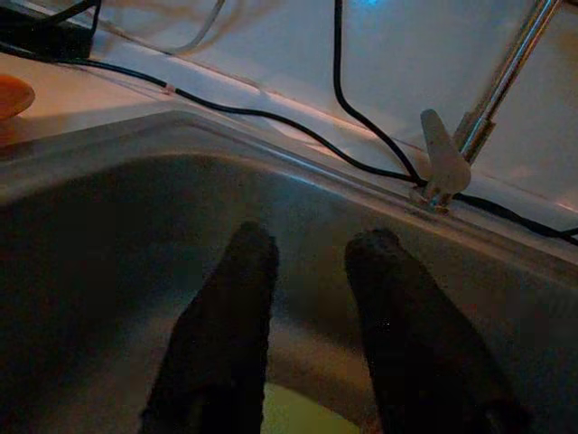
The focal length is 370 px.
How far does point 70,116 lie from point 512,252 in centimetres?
37.0

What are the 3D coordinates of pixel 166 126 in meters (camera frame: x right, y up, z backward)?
(-0.098, 0.071, -0.295)

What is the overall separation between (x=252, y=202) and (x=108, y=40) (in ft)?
0.86

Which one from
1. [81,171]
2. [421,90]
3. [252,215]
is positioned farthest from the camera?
[421,90]

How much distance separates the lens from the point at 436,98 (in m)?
0.35

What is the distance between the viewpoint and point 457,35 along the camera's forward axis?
1.070 ft

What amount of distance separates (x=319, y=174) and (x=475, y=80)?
17.7 centimetres

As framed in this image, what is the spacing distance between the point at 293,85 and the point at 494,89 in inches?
7.36

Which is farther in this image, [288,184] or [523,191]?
[523,191]

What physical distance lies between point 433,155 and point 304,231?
12.1 cm

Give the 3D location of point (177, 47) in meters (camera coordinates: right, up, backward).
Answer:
(-0.118, 0.179, -0.390)

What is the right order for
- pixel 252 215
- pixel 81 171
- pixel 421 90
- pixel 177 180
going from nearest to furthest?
pixel 81 171 < pixel 177 180 < pixel 252 215 < pixel 421 90

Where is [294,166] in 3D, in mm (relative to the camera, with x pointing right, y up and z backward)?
(7, 39, -307)

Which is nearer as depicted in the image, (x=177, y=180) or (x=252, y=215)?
(x=177, y=180)

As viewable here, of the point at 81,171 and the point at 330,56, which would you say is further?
the point at 330,56

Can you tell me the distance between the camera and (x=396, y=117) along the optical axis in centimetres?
36.4

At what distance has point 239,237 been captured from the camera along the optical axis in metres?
0.09

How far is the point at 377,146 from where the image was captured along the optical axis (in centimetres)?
36.7

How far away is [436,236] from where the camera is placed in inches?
11.66

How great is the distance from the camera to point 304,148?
360 millimetres

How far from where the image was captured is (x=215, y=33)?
37.6cm

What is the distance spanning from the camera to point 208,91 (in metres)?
0.38

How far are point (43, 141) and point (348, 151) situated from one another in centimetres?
26.3
